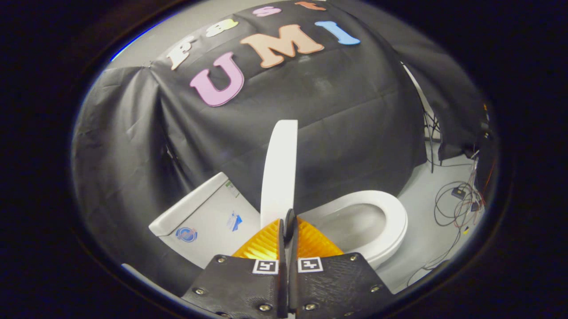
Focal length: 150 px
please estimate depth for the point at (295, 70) roughly 22.1 in
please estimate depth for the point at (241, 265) roughly 2.4 in
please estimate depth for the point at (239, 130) roughly 27.2 in
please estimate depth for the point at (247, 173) roughly 30.0 in
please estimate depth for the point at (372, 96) roughly 22.2 in
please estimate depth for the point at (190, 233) roughly 9.2 in
